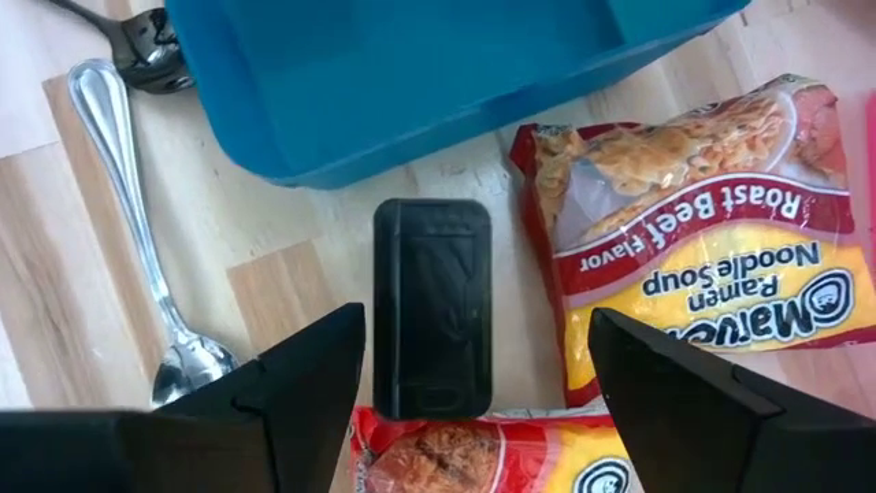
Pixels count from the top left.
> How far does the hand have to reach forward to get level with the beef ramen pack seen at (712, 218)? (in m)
About 0.058 m
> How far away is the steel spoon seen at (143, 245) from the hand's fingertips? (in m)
About 0.153 m
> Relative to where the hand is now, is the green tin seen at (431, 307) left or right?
Left
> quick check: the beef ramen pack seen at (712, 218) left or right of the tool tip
Right
